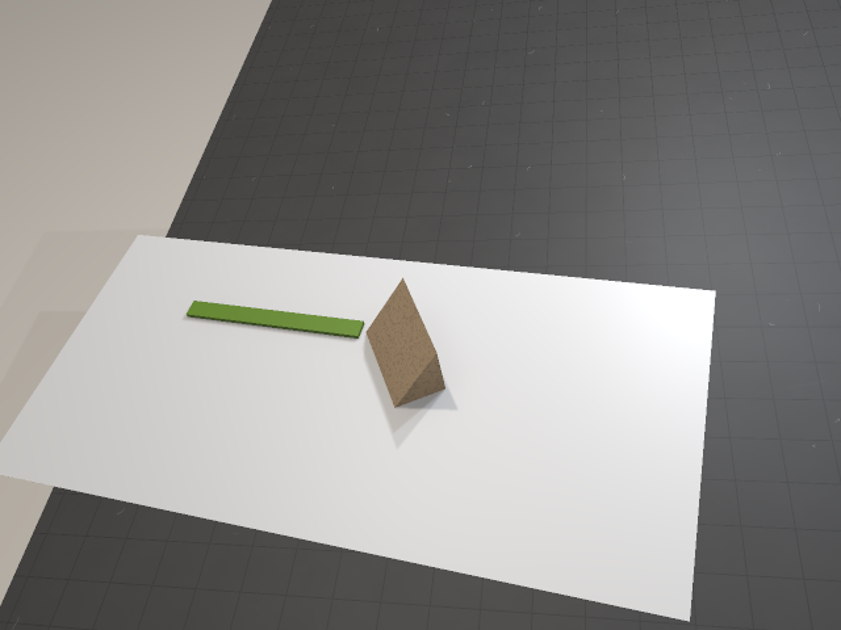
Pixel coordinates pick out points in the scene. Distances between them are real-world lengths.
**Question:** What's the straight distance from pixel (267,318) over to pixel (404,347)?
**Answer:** 0.179 metres

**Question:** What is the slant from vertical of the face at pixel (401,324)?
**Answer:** 42°

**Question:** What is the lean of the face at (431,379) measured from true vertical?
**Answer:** 0°

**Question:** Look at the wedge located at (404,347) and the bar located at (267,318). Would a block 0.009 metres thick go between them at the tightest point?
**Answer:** no

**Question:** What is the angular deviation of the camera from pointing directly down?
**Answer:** 41°

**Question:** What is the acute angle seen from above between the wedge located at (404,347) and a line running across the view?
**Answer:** 71°

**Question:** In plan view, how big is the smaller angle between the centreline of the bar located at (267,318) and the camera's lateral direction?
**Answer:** 16°

